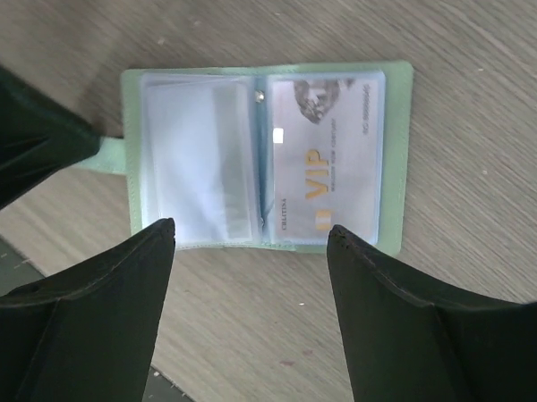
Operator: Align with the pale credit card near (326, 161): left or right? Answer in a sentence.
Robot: To bring the tool in line with the pale credit card near (326, 161), nudge it right.
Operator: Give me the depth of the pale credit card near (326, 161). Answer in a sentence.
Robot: In this image, the depth of the pale credit card near (326, 161) is roughly 19.3 centimetres.
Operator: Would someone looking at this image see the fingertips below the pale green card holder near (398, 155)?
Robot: Yes.
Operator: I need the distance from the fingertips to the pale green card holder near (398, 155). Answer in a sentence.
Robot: Right now, the pale green card holder near (398, 155) is 9.7 centimetres from the gripper tips.
